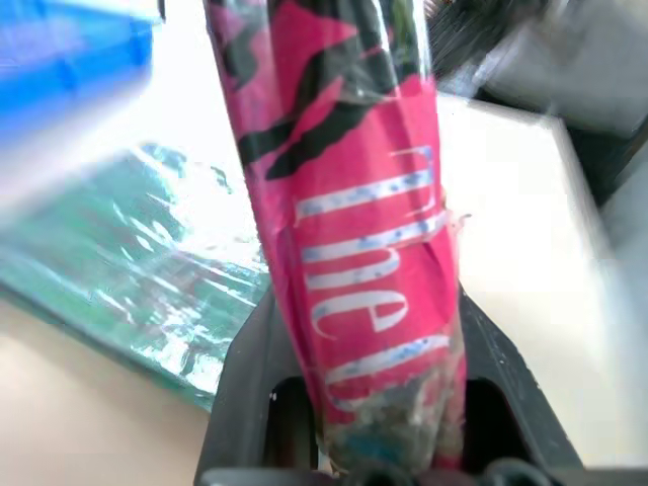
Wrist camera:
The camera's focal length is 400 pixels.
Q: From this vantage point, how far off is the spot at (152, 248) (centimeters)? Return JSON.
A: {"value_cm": 25.5}
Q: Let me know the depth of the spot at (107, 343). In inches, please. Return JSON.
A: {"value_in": 7.9}
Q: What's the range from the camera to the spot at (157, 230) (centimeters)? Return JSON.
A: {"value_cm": 27.1}
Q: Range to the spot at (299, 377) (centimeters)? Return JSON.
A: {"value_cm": 6.3}
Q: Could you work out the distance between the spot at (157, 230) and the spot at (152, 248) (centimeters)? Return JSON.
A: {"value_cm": 2.1}
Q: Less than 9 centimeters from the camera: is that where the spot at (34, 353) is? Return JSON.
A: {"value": false}
